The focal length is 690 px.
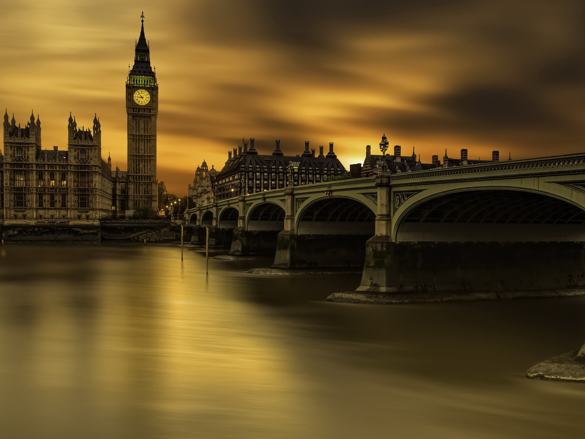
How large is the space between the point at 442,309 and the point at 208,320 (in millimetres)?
11059

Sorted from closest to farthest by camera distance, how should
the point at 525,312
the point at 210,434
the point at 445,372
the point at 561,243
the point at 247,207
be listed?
the point at 210,434 < the point at 445,372 < the point at 525,312 < the point at 561,243 < the point at 247,207

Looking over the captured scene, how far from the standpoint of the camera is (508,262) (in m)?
36.5

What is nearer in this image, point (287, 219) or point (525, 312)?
point (525, 312)

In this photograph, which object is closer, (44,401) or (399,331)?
(44,401)

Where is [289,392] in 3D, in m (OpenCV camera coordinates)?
(-0.06, 4.47, 17.64)

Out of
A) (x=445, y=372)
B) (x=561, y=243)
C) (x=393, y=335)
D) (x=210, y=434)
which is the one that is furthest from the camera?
(x=561, y=243)

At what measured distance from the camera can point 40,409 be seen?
15.7 metres

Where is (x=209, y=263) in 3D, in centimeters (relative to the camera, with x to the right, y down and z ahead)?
(-859, 464, 7249)

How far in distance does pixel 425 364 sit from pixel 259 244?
188 ft

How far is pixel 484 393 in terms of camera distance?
17.1 metres

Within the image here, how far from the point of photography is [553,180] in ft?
77.8

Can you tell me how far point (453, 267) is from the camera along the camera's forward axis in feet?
118

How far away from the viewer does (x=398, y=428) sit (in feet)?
46.8

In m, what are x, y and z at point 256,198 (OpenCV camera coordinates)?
(-3.63, -2.15, 71.34)

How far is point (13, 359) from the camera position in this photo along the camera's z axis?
21596 mm

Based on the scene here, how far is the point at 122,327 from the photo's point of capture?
2934cm

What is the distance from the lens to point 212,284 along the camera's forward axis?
48.6 metres

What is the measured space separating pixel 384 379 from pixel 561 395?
4.91 metres

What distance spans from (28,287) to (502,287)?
28.9 metres

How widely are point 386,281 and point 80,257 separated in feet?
176

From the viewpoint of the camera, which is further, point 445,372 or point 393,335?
point 393,335

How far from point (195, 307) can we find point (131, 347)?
1161 cm
